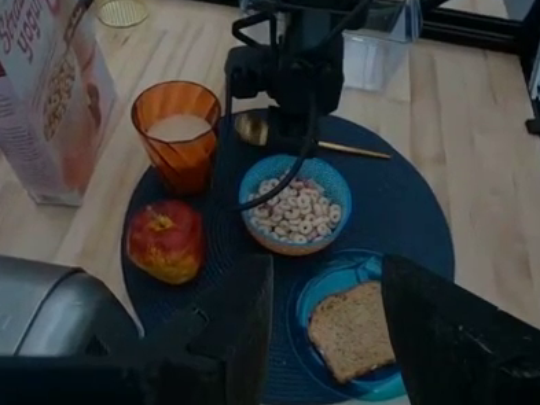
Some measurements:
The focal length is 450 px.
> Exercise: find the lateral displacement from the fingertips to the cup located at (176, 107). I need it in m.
0.143 metres left.
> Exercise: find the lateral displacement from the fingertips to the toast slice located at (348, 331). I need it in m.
0.044 metres right.
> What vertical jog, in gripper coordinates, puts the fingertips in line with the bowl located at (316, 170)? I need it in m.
0.088 metres down.
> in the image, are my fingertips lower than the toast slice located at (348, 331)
No.
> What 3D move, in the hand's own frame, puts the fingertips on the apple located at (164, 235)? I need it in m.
0.131 metres left, 0.115 metres down, 0.277 metres forward.
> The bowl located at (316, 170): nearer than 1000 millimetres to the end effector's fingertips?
Yes.
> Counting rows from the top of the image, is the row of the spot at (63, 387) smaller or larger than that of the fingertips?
Larger.
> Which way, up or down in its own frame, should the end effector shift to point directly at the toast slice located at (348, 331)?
Down.
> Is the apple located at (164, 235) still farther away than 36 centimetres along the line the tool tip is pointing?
No.
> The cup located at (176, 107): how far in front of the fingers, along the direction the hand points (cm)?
40.4 centimetres.
